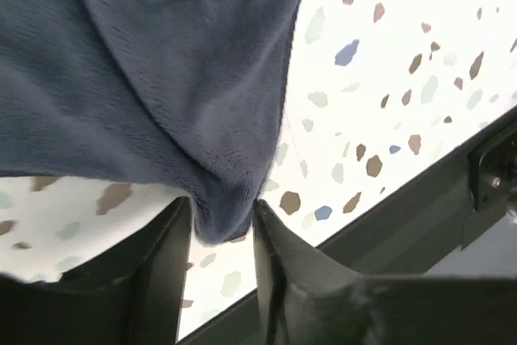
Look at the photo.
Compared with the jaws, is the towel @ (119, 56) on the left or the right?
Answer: Left, that's it.
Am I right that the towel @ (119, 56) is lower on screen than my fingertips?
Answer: No.
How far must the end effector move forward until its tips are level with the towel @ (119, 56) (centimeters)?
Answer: About 3.0 centimeters, forward only.
